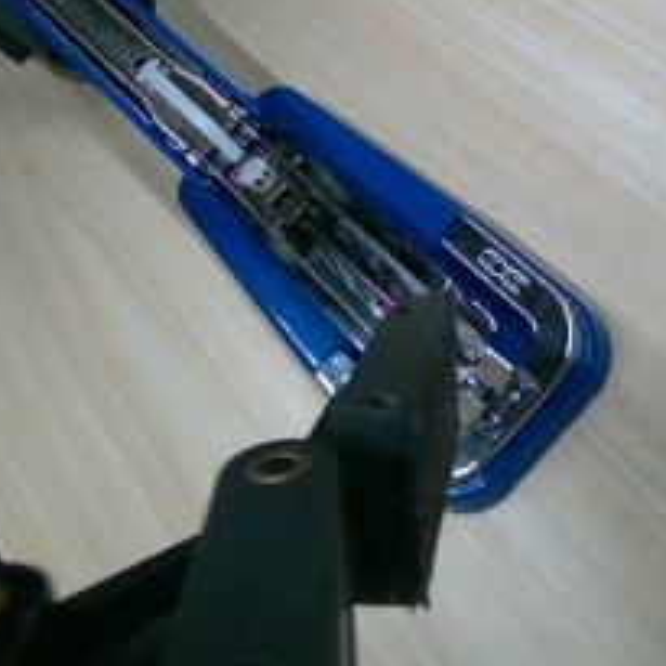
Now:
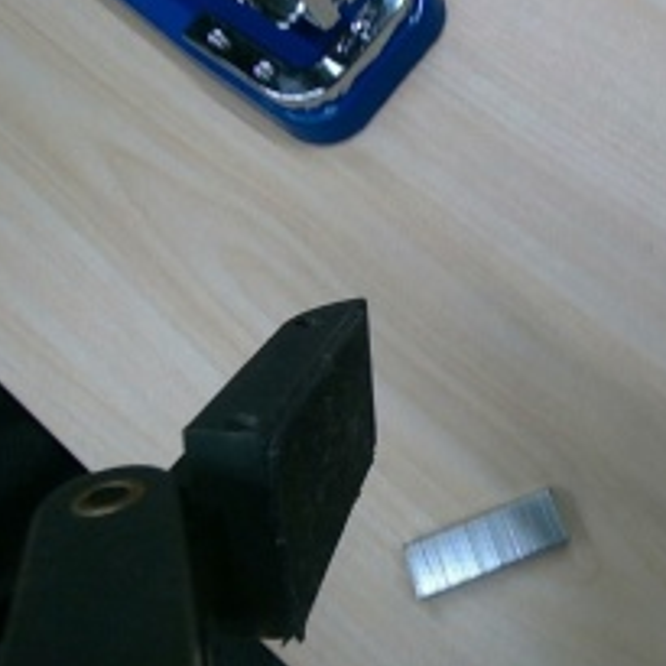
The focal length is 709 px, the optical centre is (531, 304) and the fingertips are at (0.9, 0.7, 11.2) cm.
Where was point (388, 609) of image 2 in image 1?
out of view
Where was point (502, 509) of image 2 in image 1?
out of view
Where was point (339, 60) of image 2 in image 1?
[495, 428]
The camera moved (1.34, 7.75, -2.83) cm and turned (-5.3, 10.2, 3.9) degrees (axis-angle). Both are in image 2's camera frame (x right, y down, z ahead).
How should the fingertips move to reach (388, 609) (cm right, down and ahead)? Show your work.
Same point in image 1: out of view, so can't triangulate
Depth by eye ≈ 16.5 cm
Right of the camera = (x − centre x) × depth / focal length = (388 − 531) × 16.5 / 709 = -3.3 cm
Down from the camera = (y − centre y) × depth / focal length = (609 − 304) × 16.5 / 709 = 7.1 cm
Offset = (right, down, depth) − fingertips = (-3.3, 7.1, 16.5) − (0.9, 0.7, 11.2) = (-4.2, 6.4, 5.3) cm
Would the fingertips close on that exact spot? no
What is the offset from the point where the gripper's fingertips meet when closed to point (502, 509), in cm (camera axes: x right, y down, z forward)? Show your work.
Same point in image 1: out of view, so can't triangulate
Depth by eye ≈ 16.1 cm
Right of the camera = (x − centre x) × depth / focal length = (502 − 531) × 16.1 / 709 = -0.7 cm
Down from the camera = (y − centre y) × depth / focal length = (509 − 304) × 16.1 / 709 = 4.7 cm
Offset = (right, down, depth) − fingertips = (-0.7, 4.7, 16.1) − (0.9, 0.7, 11.2) = (-1.6, 4.0, 4.9) cm
Would the fingertips close on that exact spot? no
